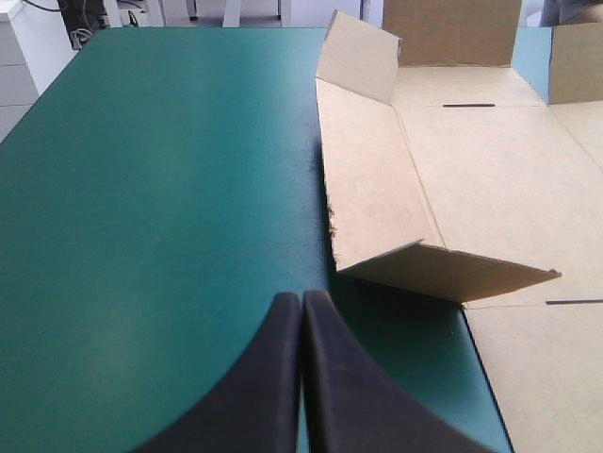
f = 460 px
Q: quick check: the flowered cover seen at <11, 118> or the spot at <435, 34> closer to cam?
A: No flowered cover in view.
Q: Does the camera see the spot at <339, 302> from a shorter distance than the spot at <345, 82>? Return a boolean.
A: True
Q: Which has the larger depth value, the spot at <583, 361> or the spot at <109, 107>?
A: The spot at <109, 107>.
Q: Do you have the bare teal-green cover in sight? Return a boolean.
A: True
